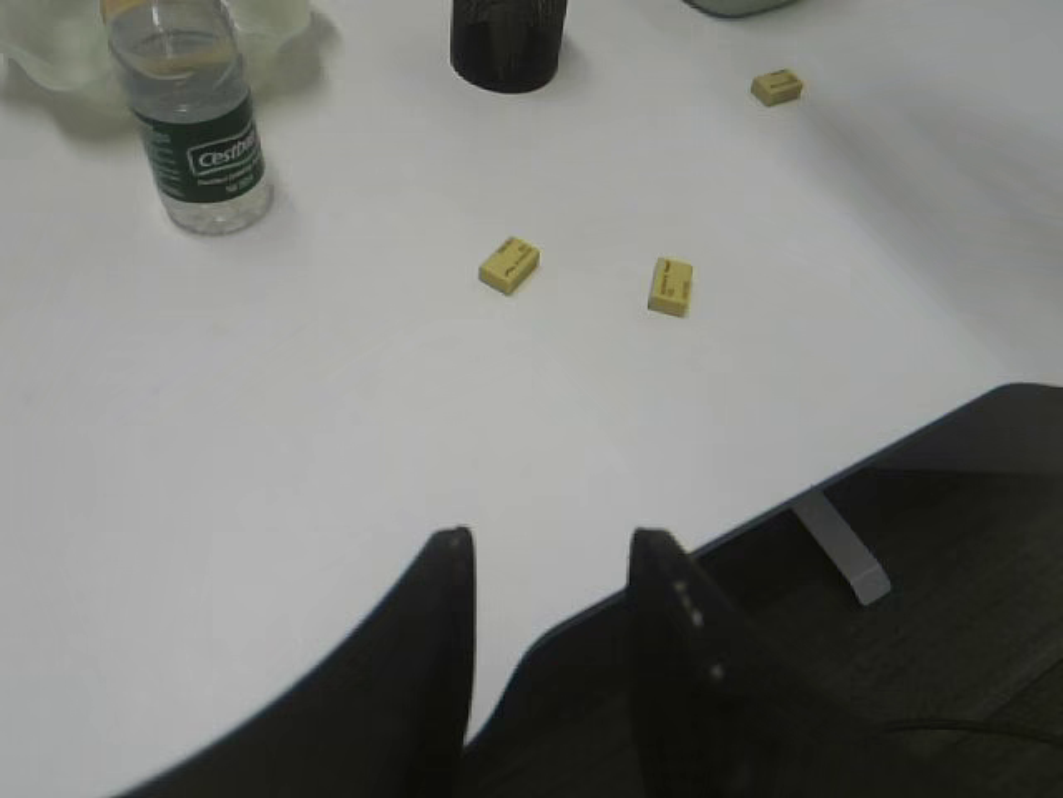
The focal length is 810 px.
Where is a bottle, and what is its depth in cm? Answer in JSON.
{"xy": [178, 59], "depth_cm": 37.9}
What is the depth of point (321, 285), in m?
0.443
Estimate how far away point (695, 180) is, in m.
0.535
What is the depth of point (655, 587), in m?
0.098
